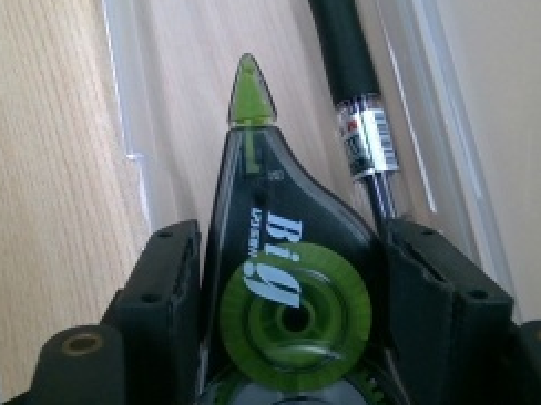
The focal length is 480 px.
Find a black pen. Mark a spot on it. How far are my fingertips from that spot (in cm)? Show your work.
Where the fingertips would meet: at (287, 251), depth ≈ 11.2 cm
Black pen: at (346, 58), depth ≈ 11.8 cm
Ahead = object depth − fingertip depth = 11.8 − 11.2 = 0.6 cm
Right of the fingertips ≈ 1.5 cm
Down from the fingertips ≈ -4.7 cm
Total distance = √(ahead² + right² + down²) = √(0.6² + 1.5² + (-4.7)²) = 5.0 cm
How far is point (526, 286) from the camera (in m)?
0.116
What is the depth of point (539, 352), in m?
0.063
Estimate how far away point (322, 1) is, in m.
0.121
